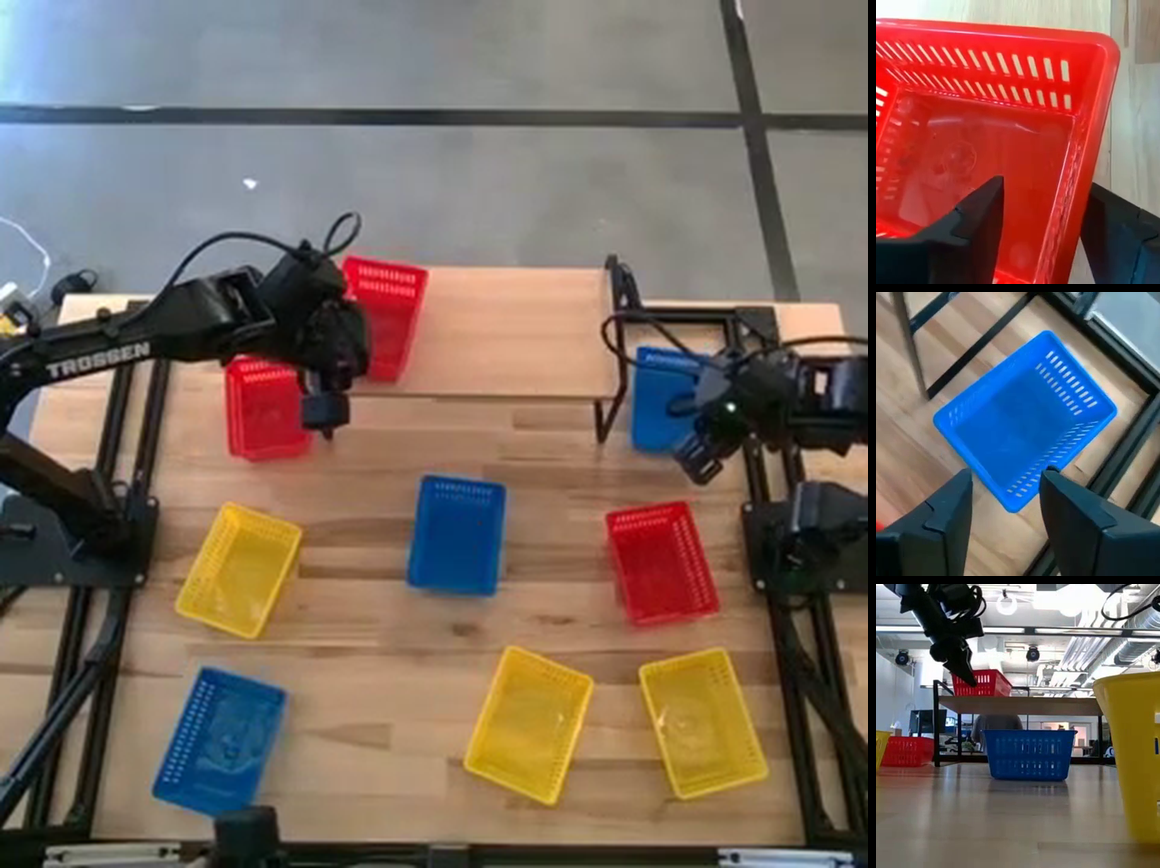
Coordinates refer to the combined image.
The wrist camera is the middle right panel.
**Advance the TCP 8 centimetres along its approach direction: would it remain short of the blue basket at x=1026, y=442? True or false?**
true

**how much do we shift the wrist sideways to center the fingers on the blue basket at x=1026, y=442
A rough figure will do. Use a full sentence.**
For the fingers to line up with the blue basket at x=1026, y=442, the hand should shift 4 centimetres to the right.

